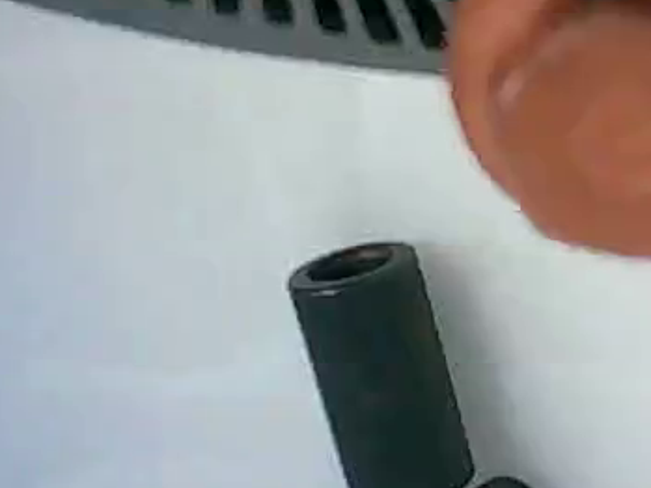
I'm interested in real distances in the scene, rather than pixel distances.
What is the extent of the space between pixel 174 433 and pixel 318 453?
36 millimetres

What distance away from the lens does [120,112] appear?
0.25 m

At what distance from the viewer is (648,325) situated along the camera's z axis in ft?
0.80

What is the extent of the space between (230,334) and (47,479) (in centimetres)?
5.4

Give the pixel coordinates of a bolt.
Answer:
[637, 69]

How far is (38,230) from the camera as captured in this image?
9.36 inches

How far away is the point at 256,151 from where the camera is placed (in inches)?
9.94

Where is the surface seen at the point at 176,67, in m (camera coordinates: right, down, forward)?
(-0.045, -0.053, 0.259)

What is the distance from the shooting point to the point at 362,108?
0.854ft

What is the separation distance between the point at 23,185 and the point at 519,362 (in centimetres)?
14.5

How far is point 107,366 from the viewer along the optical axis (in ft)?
0.74

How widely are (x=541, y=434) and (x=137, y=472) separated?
0.10 m

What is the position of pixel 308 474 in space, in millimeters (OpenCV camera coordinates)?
(-4, 58, 221)

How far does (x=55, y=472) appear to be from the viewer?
0.22 metres

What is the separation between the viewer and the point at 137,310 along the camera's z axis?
9.14 inches
